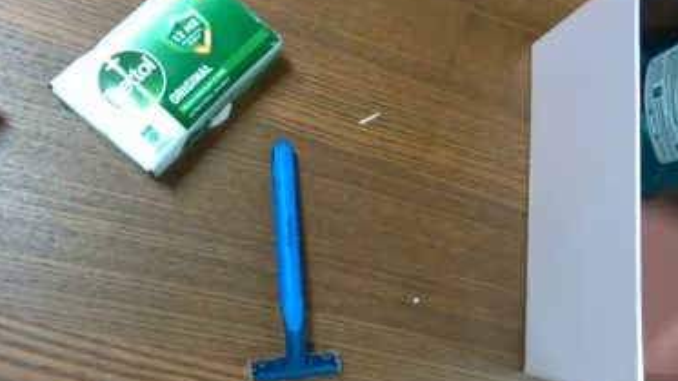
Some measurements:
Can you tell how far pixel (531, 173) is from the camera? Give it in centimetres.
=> 32.2 cm.
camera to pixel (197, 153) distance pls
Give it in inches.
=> 11.5 in.
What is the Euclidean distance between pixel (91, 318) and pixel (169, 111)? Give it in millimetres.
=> 99 mm.
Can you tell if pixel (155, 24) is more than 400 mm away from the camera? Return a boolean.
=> False
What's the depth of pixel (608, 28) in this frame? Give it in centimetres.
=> 26.8 cm.
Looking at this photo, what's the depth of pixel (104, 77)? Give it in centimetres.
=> 26.4 cm.
